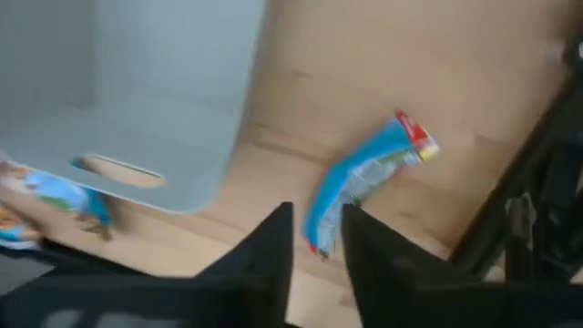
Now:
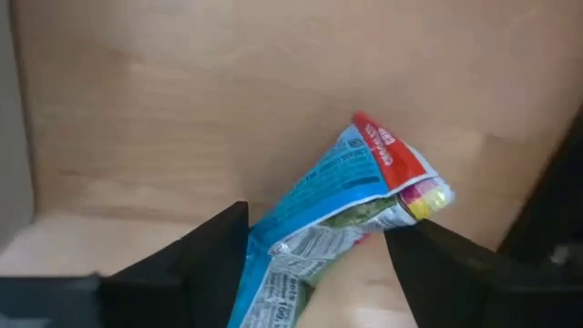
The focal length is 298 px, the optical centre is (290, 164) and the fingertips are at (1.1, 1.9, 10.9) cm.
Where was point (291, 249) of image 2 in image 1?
[359, 173]
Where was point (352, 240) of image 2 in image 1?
[390, 173]
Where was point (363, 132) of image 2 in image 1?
[399, 119]
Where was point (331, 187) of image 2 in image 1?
[382, 142]
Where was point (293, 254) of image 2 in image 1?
[359, 176]
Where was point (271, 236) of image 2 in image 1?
[350, 164]
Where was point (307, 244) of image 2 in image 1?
[367, 172]
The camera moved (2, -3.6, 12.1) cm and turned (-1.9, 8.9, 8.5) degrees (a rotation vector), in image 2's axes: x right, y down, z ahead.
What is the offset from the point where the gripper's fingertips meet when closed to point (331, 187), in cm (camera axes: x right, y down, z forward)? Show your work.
Same point in image 1: (382, 142)
Lens distortion: small
With the camera's turn undone = (382, 142) rotated by (1.9, -8.9, -8.5) degrees = (329, 123)
Shift in y = 123 - 187 = -64 px
Pixels from centre = 123 - 164 = -41 px
Depth = (focal length * move down - pixels from centre * move ahead) / shift = (298 * (-3.6) - (-41) * 12.1) / (-64) = (-1072.8 - (-496.1)) / (-64) = -576.7 / (-64) = 9.0 cm
Right of the camera = (x - centre x) * depth / focal length = (331 - 290) * 9.0 / 298 = 1.2 cm
Down from the camera = (y - centre y) * depth / focal length = (187 - 164) * 9.0 / 298 = 0.7 cm
From the fingertips = (right, down, depth) - fingertips = (1.2, 0.7, 9.0) - (1.1, 1.9, 10.9) = (0.1, -1.2, -1.9) cm
Between the fingers? maybe
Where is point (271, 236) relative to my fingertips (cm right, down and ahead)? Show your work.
Same point in image 1: (350, 164)
Lens distortion: small
With the camera's turn undone = (350, 164) rotated by (1.9, -8.9, -8.5) degrees = (302, 149)
Shift in y = 149 - 236 = -87 px
Pixels from centre = 149 - 164 = -15 px
Depth = (focal length * move down - pixels from centre * move ahead) / shift = (298 * (-3.6) - (-15) * 12.1) / (-87) = (-1072.8 - (-181.5)) / (-87) = -891.3 / (-87) = 10.2 cm
Right of the camera = (x - centre x) * depth / focal length = (271 - 290) * 10.2 / 298 = -0.7 cm
Down from the camera = (y - centre y) * depth / focal length = (236 - 164) * 10.2 / 298 = 2.5 cm
From the fingertips = (right, down, depth) - fingertips = (-0.7, 2.5, 10.2) - (1.1, 1.9, 10.9) = (-1.8, 0.6, -0.7) cm
Between the fingers? yes
